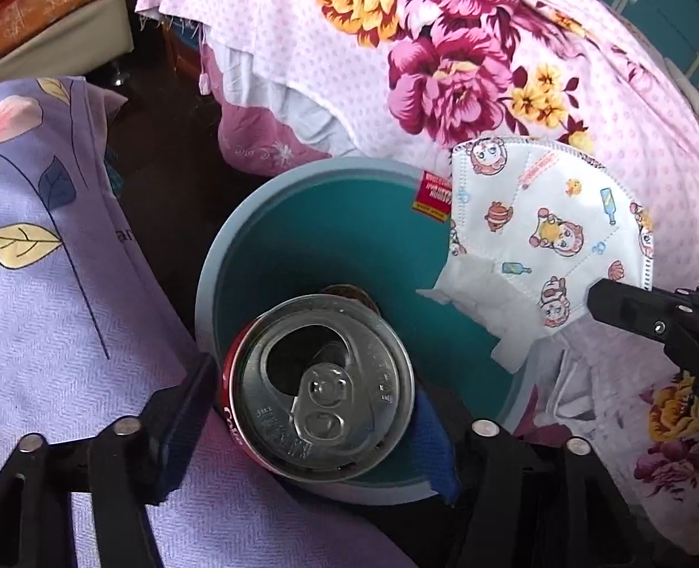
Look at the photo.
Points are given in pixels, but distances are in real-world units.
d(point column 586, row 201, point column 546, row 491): 11.2cm
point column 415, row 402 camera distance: 9.5cm
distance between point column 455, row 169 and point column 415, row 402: 9.5cm
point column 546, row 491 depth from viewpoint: 6.2cm
